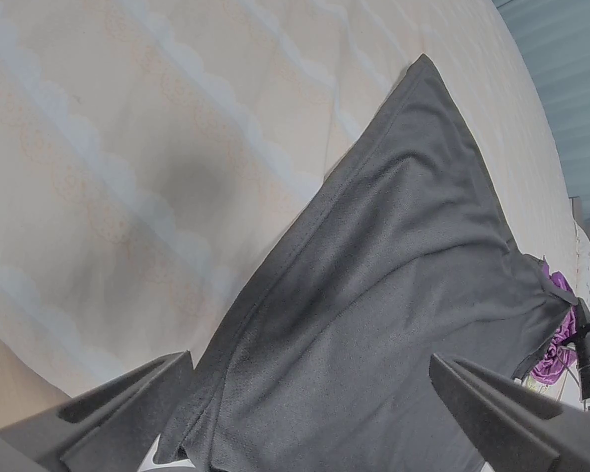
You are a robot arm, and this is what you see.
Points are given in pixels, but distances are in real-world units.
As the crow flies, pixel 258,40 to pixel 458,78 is three hundred nineteen millimetres.
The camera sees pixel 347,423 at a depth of one hundred seventy-one millimetres.
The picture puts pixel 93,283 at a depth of one hundred nine millimetres.
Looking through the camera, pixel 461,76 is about three hundred eleven millimetres away.
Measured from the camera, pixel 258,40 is one hundred fifty-eight millimetres away.
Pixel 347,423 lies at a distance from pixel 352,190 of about one hundred seventy-seven millimetres.
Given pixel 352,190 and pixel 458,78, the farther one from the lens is pixel 458,78.
